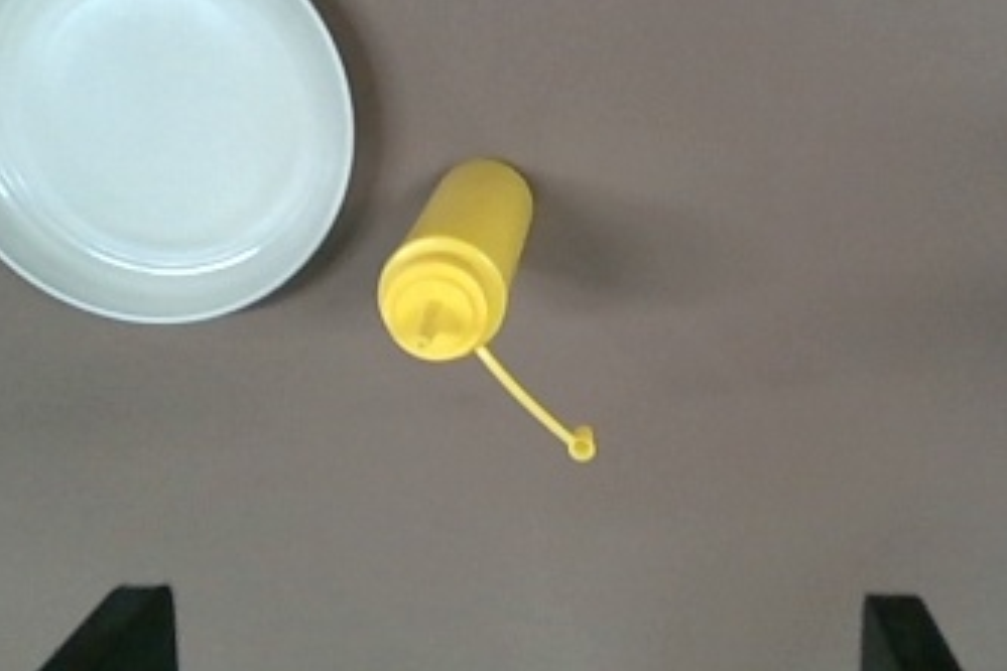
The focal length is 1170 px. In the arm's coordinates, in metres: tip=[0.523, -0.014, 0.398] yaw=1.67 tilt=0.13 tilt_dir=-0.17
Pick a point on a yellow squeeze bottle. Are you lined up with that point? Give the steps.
Yellow squeeze bottle: at (449, 279)
Where the gripper would land: (603, 120)
Offset right in the picture ≈ -0.051 m
Offset up in the picture ≈ -0.031 m
Picture right, in the arm's axes = (cos(yaw), sin(yaw)) = (cos(1.67), sin(1.67)) = (-0.099, 0.995)
Picture up, in the arm's axes = (-sin(yaw), cos(yaw)) = (-0.995, -0.099)
Move = offset right × picture right + offset up × picture up = -0.051 × (-0.099, 0.995) + (-0.031) × (-0.995, -0.099) = (0.036, -0.048) m
New position = tip + move = (0.523, -0.014) + (0.036, -0.048) = (0.559, -0.062) m
Length of the move = √(0.036² + (-0.048)²) = 0.060 m
Lined up (within 0.02 m)? 0.060 ≥ 0.02, so no
